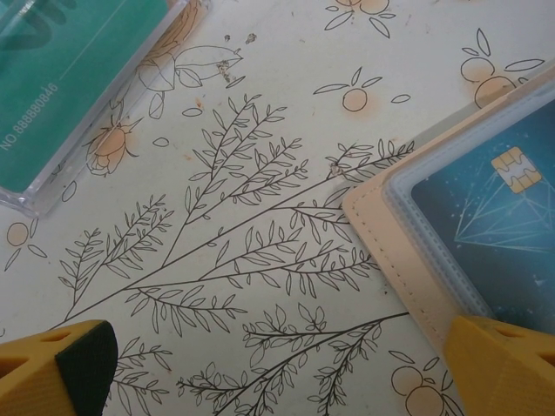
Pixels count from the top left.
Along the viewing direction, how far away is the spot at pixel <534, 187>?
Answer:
around 9.3 centimeters
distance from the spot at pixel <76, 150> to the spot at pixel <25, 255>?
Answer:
around 4.3 centimeters
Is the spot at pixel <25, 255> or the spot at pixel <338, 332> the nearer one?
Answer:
the spot at pixel <338, 332>
